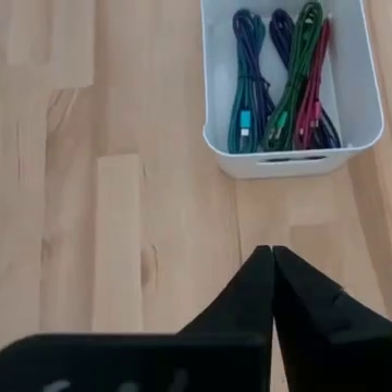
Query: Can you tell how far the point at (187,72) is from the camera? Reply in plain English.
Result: Close to 375 millimeters.
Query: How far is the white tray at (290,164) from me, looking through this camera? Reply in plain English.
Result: The camera is 297 millimeters from the white tray at (290,164).
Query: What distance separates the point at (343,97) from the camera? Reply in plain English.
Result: Estimated at 327 millimeters.
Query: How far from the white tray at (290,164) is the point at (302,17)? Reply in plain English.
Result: Looks like 158 millimeters.
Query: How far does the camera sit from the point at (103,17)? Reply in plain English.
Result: 403 millimeters or so.
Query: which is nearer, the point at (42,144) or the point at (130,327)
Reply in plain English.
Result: Should be the point at (130,327).
